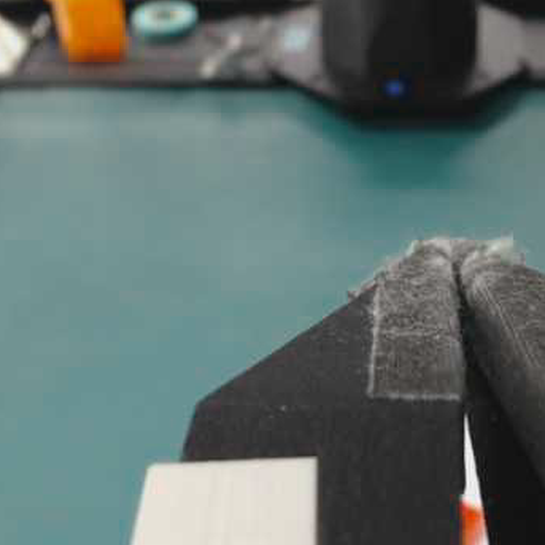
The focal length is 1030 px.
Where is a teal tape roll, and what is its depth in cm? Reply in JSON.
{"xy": [164, 19], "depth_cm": 90.7}
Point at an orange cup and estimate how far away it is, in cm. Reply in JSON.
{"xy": [85, 11], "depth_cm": 82.5}
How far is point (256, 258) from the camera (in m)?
0.631
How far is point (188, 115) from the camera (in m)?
0.783
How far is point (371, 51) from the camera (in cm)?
78.2
